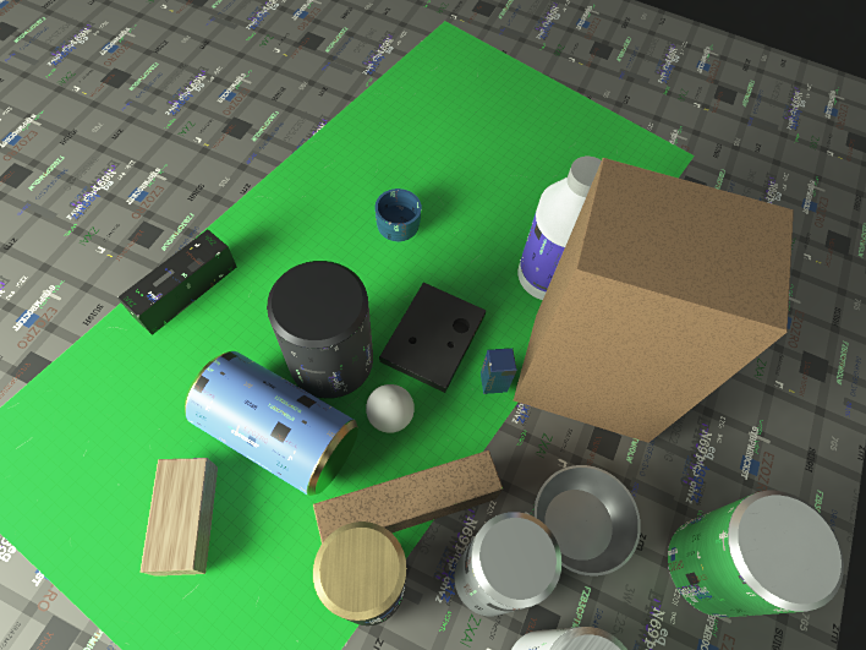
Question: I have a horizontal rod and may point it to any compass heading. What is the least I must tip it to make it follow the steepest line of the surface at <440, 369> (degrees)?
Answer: 0

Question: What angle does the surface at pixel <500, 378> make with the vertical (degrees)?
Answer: 0

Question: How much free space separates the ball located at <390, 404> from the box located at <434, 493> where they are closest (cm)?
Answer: 4.2

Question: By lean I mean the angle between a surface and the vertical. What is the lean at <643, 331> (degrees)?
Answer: 0

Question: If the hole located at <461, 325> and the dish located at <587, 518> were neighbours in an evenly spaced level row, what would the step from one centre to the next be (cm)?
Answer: 19.5

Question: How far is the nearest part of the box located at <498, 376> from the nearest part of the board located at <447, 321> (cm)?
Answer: 2.0

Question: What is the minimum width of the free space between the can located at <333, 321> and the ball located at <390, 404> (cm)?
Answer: 1.7

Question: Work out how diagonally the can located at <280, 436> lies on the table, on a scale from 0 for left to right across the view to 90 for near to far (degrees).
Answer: 30

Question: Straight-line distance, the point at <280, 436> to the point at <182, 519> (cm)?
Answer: 9.4

